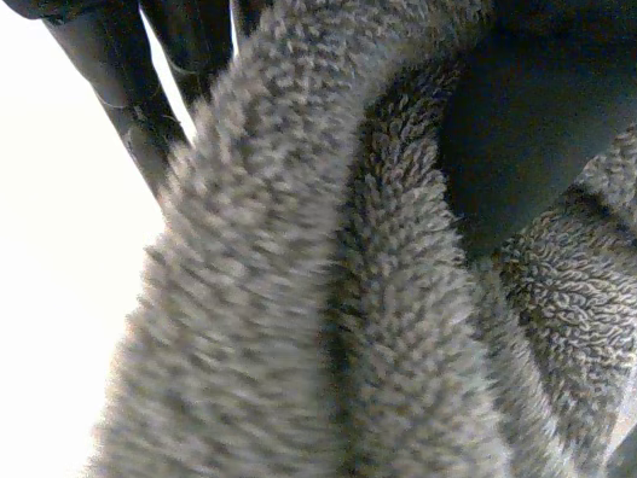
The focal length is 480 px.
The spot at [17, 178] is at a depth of 0.56 m.
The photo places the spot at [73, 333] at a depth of 0.57 m.
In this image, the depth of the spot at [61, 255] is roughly 0.58 m.
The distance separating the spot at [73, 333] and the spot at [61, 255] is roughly 0.10 m.
